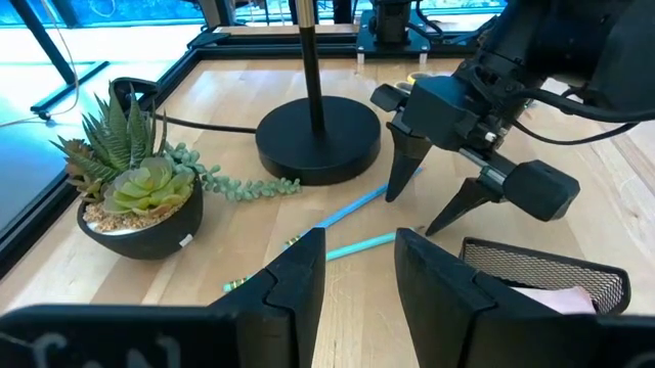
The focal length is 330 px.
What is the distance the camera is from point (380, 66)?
0.566 metres

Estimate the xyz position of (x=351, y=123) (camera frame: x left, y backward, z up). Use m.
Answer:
(-0.025, -0.406, 0.078)

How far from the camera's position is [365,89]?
51.6cm

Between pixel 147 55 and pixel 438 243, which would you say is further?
pixel 147 55

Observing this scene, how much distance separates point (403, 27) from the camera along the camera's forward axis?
1.829 ft

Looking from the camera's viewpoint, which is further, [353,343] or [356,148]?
[356,148]

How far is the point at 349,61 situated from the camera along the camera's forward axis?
588 millimetres

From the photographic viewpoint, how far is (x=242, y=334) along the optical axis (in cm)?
3.5

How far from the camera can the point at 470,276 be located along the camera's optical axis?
0.238 ft

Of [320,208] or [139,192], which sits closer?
[139,192]

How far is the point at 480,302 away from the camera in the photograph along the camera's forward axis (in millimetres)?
62

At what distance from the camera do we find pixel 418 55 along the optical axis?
56.1 cm

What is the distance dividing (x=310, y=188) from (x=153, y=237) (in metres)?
0.162

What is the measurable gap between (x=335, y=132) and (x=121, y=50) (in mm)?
3277

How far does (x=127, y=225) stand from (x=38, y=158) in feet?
7.215

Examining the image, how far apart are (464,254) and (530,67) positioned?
5.87 inches

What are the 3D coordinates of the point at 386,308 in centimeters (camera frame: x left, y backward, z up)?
(-4.5, -26.6, -9.7)
